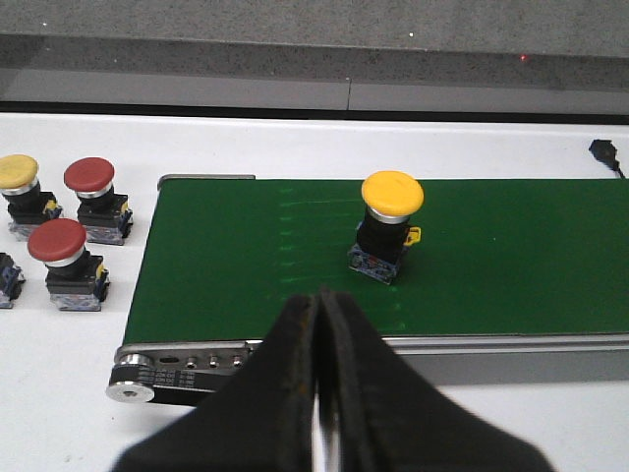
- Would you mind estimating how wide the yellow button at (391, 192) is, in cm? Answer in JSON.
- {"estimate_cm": 3.7}
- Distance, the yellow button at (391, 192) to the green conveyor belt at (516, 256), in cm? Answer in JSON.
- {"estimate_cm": 12.8}
